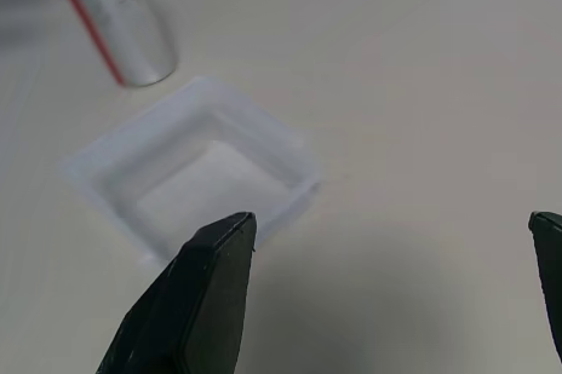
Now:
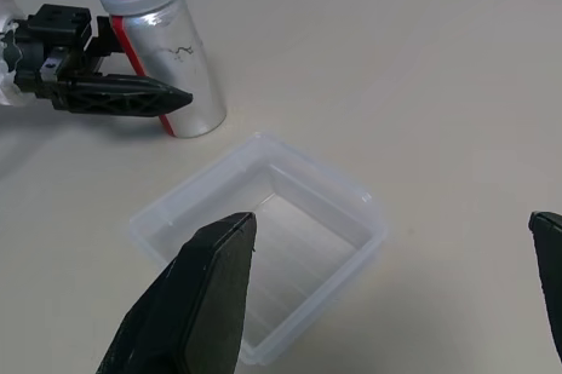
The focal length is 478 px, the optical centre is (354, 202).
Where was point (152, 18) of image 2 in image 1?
out of view
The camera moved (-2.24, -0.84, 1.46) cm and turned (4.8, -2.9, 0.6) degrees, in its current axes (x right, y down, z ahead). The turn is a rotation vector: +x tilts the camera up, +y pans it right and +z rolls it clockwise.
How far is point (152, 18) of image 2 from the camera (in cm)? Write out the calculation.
Same point in image 1: out of view, so can't triangulate
Estimated depth ≈ 29.9 cm
